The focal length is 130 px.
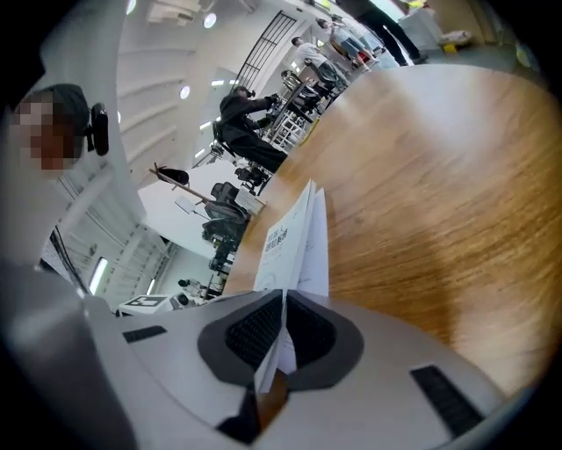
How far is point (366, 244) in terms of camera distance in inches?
4.26

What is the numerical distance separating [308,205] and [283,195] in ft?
0.79

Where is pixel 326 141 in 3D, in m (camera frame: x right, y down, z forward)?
(0.117, -0.233, 0.324)

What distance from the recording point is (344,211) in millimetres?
154

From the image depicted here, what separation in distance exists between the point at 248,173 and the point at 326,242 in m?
4.14

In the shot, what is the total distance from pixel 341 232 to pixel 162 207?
4036 mm

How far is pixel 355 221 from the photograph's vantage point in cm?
13.2

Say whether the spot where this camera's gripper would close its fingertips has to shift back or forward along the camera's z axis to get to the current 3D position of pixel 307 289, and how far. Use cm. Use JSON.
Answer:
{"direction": "forward", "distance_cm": 4.0}

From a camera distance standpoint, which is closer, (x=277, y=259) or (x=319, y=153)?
(x=277, y=259)

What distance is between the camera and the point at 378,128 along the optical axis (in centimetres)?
15.6

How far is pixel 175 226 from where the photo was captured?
266.6 centimetres

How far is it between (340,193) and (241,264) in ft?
1.53

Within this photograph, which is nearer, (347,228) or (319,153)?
(347,228)

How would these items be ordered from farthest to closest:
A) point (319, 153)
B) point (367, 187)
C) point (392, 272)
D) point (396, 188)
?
1. point (319, 153)
2. point (367, 187)
3. point (396, 188)
4. point (392, 272)

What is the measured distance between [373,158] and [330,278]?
0.524 feet

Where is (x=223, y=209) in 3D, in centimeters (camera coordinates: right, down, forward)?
(-45.6, -12.1, 94.5)

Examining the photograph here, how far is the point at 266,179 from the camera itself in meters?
4.26

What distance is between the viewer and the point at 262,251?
358 mm

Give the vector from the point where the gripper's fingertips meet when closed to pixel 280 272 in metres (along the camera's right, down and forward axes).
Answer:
(0.002, 0.015, 0.082)

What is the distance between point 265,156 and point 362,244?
166.9 centimetres

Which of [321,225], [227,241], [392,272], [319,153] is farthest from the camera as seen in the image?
[227,241]

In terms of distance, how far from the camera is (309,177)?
1.004 ft

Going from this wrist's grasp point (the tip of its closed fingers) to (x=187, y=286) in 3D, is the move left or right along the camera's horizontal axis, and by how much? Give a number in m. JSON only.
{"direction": "left", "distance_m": 2.609}

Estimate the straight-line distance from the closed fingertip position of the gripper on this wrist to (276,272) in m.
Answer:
0.10

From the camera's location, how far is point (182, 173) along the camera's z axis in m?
0.96

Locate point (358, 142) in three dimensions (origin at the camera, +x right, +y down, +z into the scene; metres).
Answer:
(0.128, -0.142, 0.189)

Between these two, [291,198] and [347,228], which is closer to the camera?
[347,228]
